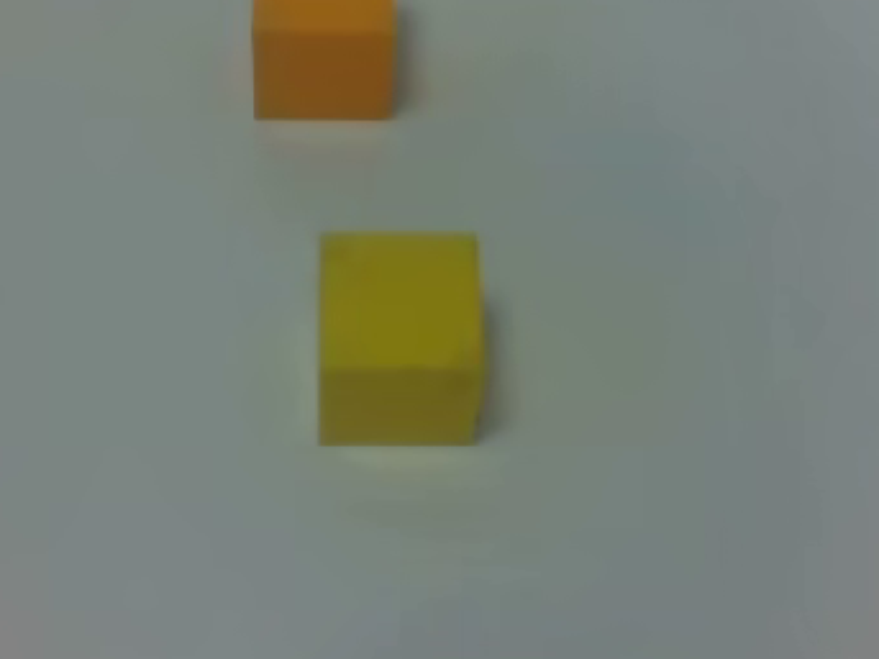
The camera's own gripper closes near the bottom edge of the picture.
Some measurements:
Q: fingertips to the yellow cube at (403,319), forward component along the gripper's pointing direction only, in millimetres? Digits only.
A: 248
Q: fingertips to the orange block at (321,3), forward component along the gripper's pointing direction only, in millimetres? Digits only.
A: 343
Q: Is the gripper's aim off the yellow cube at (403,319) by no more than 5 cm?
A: No.
